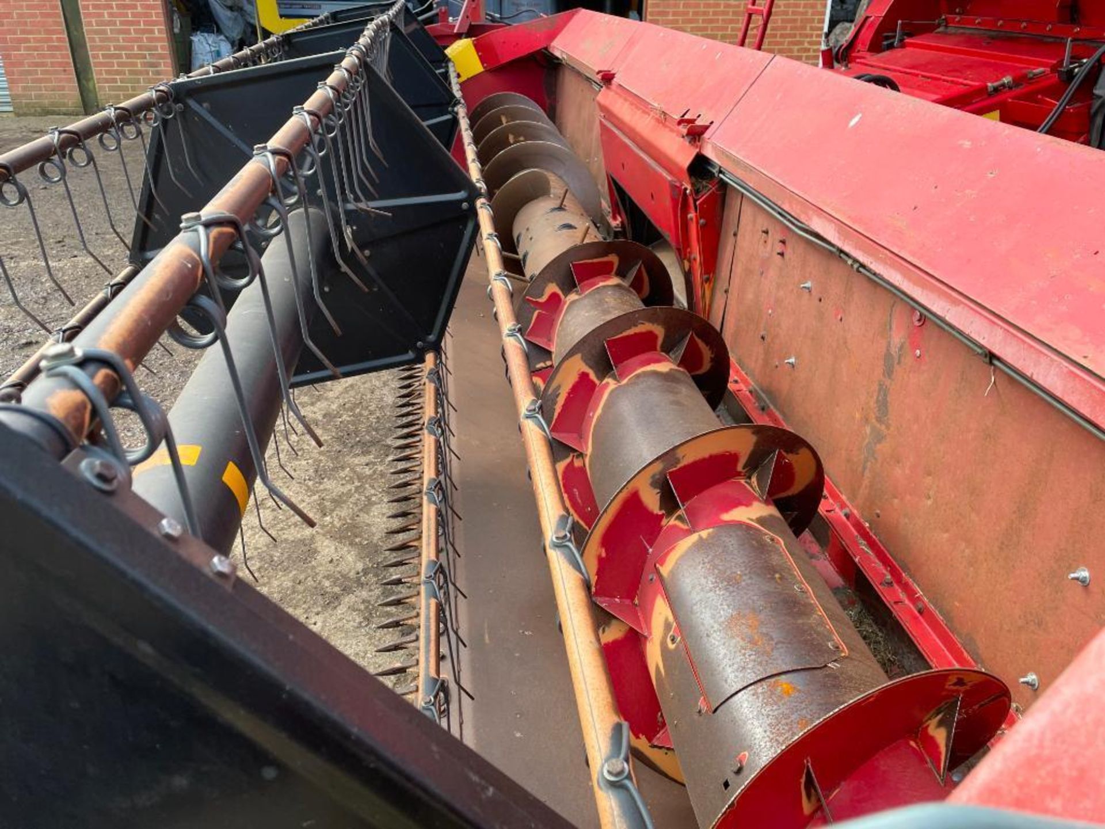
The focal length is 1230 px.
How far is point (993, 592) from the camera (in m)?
1.70
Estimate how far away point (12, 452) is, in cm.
94.4
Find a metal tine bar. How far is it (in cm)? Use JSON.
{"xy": [235, 380], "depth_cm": 129.7}
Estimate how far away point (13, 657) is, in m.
1.01
